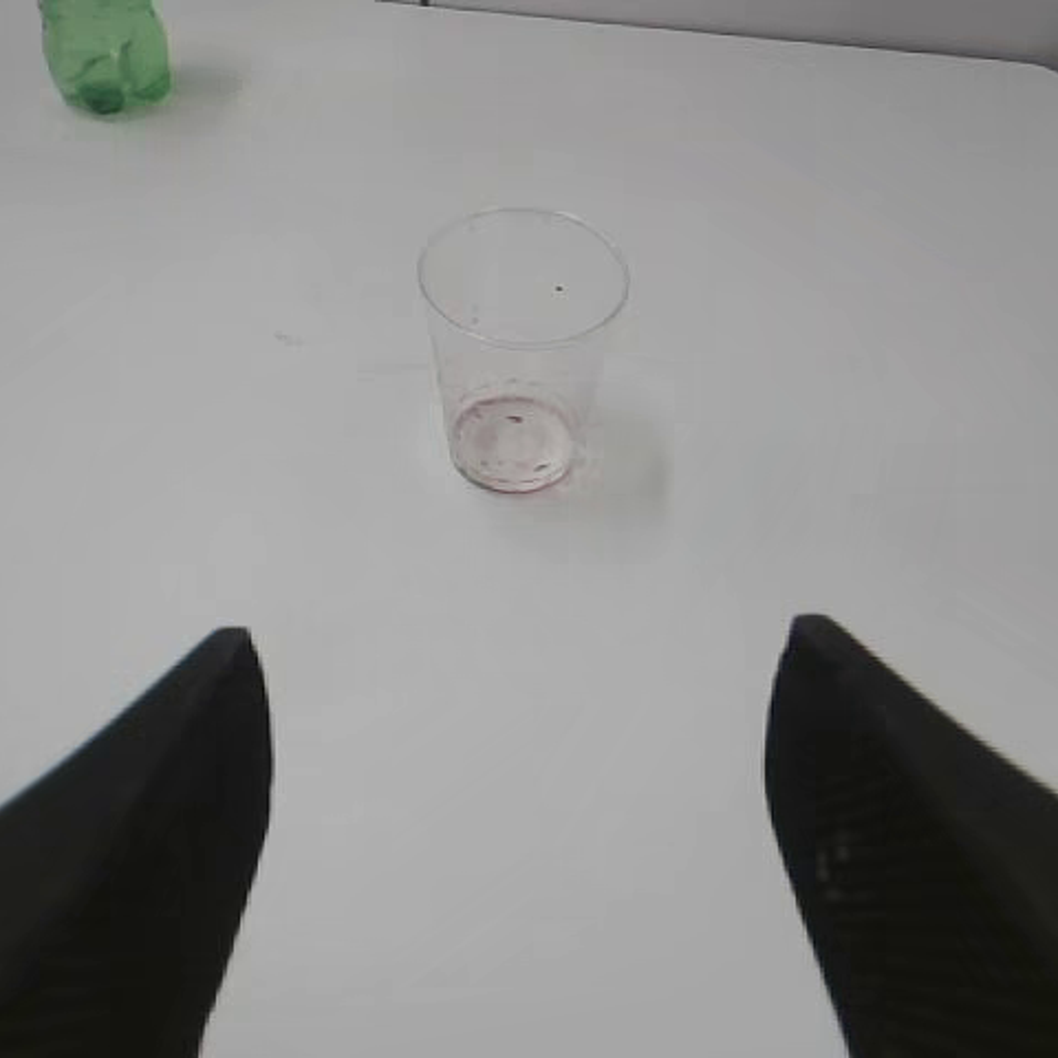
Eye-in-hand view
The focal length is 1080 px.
Operator: How far back from the lens is the cup near (525, 287)?
Robot: 42.0 centimeters
Operator: What would you say the width of the cup near (525, 287) is?
Robot: 6.2 centimeters
Operator: Quick question, how long is the cup near (525, 287)?
Robot: 10.2 centimeters
Operator: please estimate depth for the bottle near (104, 45)
Robot: 52.9 centimeters
